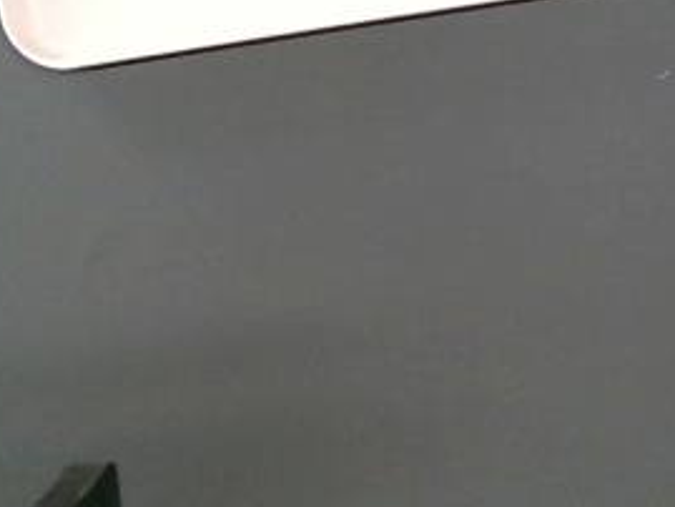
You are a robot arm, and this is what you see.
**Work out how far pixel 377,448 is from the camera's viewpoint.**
24.8 in.

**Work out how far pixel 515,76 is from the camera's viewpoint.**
22.1 in.

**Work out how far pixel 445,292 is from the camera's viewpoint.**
23.5 in.

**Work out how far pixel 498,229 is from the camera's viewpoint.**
23.0 in.

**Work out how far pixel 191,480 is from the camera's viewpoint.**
25.4 in.

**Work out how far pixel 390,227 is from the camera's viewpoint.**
23.2 in.

